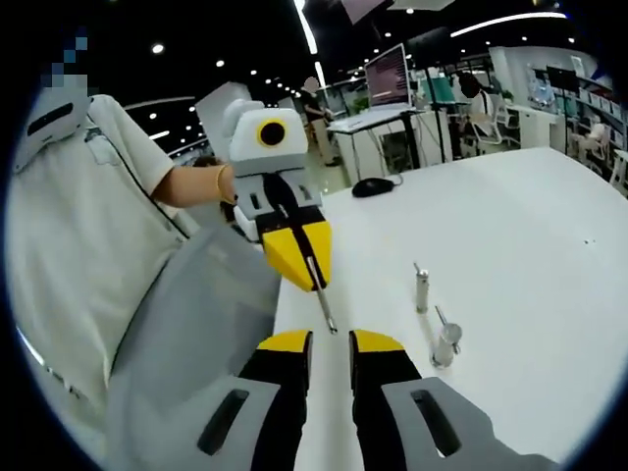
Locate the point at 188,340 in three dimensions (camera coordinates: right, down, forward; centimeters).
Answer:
(-17.3, 12.8, 20.2)

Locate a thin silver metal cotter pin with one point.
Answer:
[323, 297]

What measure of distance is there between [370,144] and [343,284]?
6.364ft

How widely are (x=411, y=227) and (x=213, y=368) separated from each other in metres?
0.394

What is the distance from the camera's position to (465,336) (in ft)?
0.574

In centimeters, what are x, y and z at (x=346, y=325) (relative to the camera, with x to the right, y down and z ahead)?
(2.9, 10.9, 24.8)

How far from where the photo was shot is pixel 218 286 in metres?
0.284

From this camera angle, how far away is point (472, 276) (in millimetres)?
231

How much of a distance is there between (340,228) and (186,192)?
0.312 m

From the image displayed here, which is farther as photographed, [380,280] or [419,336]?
[380,280]

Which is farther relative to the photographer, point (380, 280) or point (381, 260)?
point (381, 260)

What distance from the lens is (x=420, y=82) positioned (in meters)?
1.362

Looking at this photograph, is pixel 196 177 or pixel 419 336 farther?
pixel 196 177

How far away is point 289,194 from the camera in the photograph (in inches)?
7.37

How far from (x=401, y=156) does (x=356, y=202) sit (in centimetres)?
228.5

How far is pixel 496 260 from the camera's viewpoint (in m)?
0.230

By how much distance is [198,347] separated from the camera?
207mm

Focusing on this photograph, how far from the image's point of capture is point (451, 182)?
0.446 meters
